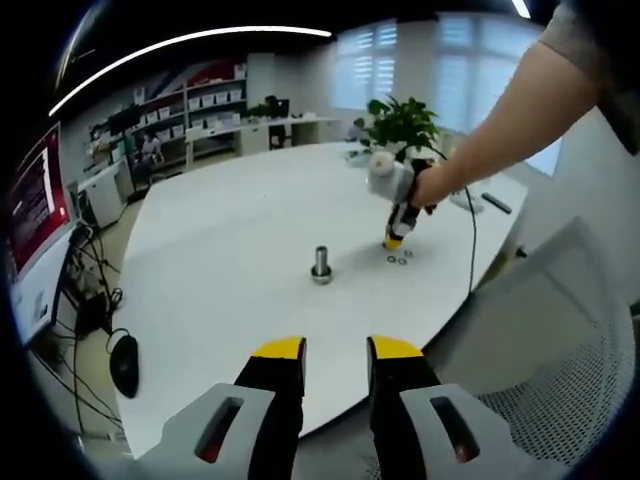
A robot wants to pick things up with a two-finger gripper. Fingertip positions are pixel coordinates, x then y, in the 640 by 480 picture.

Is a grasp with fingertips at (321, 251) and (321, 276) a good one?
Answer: Yes

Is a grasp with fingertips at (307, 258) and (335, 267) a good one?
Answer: Yes

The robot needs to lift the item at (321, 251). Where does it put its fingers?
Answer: [[309, 267], [333, 260]]

